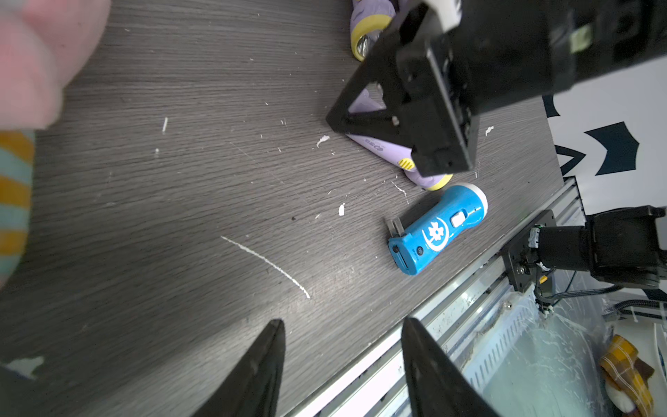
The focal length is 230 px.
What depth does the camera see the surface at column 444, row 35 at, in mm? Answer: Around 108 millimeters.
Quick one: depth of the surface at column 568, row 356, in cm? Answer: Around 41.2 centimeters.
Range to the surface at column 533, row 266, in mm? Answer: Around 361 millimeters.
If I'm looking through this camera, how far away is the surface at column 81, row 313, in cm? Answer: Around 11.7 centimeters.
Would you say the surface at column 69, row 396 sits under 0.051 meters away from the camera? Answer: No.
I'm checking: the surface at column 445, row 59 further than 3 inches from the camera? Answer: Yes.
